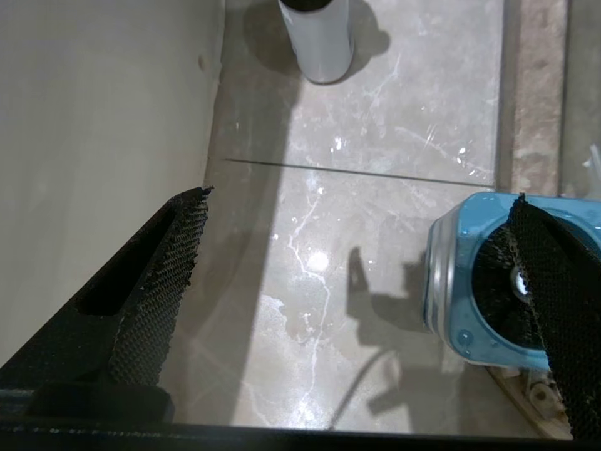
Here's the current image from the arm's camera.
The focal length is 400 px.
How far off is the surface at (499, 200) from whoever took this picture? Roughly 23.6 cm.
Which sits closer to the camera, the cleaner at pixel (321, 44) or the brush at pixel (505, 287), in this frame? The brush.
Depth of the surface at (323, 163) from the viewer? It's about 43.1 cm away.
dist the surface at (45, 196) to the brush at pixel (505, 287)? Roughly 26.8 cm in a straight line.
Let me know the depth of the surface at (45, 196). 23.2 cm, roughly.
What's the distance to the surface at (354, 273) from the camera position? Depth: 41.5 cm.
